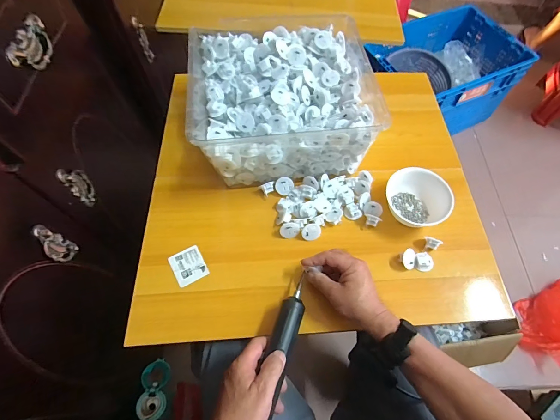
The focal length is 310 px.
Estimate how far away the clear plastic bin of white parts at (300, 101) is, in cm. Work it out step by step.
Edge pixels: (185, 115), (390, 115)
Actual size ≈ 39.0 cm
Apparent size = 390 - 185 = 205 px
Depth = focal length · actual size / apparent size = 310 · 39.0 / 205 = 59.0 cm
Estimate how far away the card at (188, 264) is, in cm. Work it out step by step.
Edge pixels: (173, 274), (204, 259)
Actual size ≈ 5.6 cm
Apparent size = √((204 - 173)² + (274 - 259)²) = 34 px
Depth = focal length · actual size / apparent size = 310 · 5.6 / 34 = 51.1 cm
